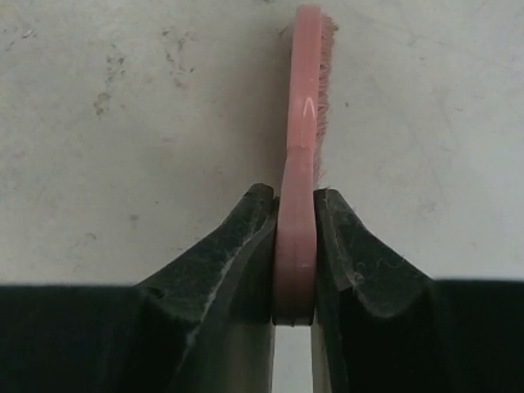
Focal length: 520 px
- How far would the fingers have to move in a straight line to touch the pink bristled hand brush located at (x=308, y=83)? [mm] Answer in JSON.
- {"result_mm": 40}
